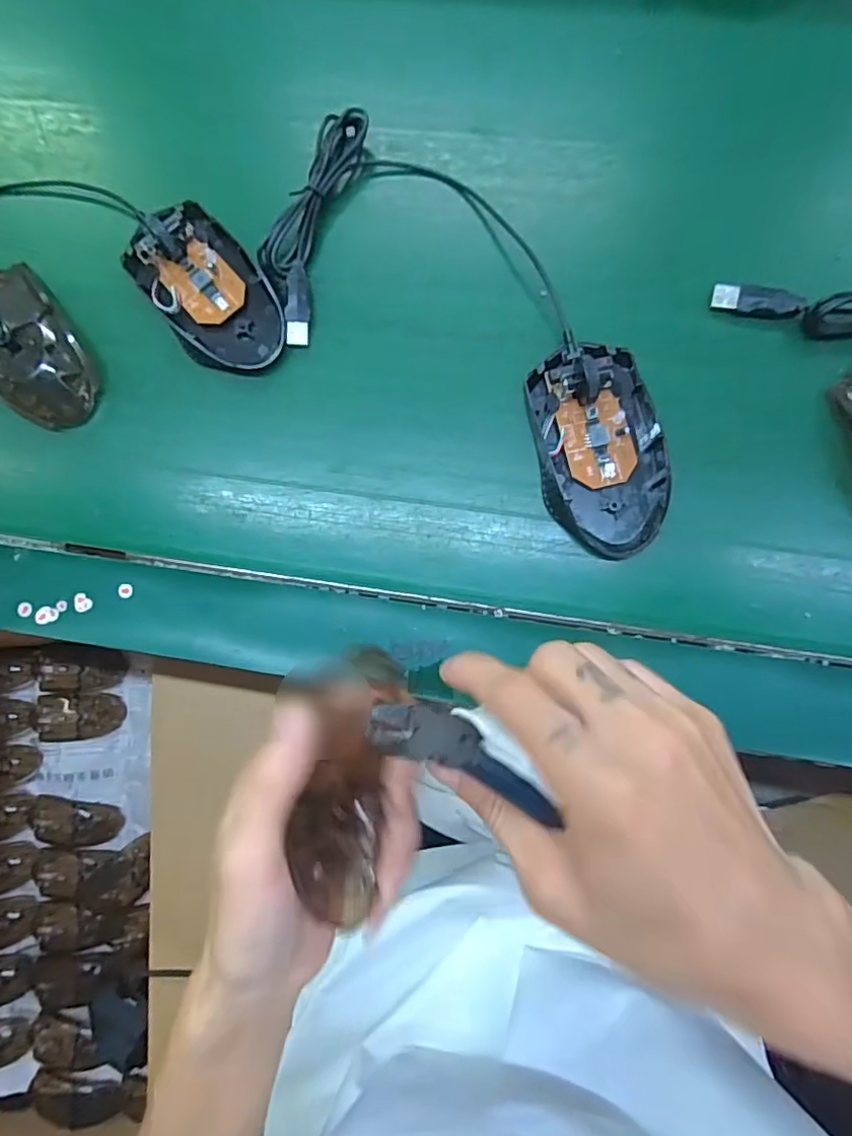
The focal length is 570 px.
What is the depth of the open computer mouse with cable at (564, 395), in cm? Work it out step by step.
Edges: (275, 220), (669, 507)
Actual size ≈ 26.8 cm
Apparent size = √((669 − 275)² + (507 − 220)²) = 487 px
Depth = focal length × actual size ÷ apparent size = 570 × 26.8 ÷ 487 = 31.4 cm
